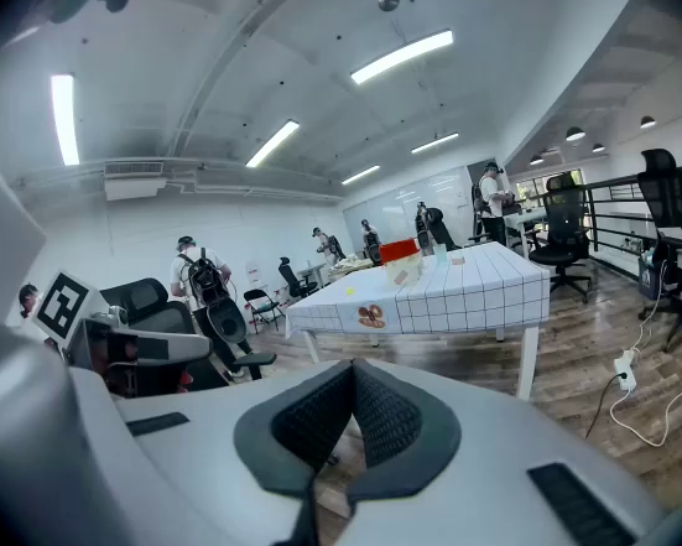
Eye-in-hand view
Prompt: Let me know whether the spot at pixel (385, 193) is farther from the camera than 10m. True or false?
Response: false

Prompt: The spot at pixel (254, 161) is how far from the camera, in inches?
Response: ~107.1in

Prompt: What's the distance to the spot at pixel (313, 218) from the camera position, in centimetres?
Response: ~569.1cm

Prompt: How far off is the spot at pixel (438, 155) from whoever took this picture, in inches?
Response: ~177.2in

